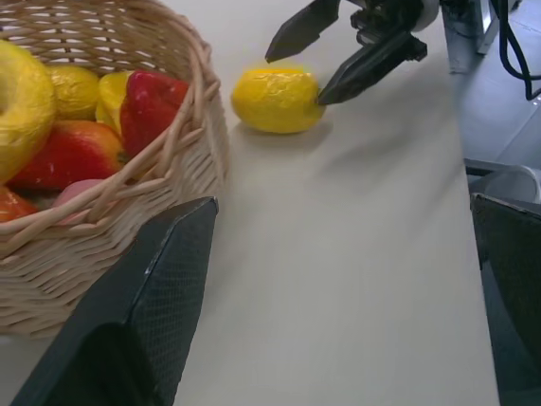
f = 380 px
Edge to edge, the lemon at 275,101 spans 0.06 m.
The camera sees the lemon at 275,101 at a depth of 0.27 m.
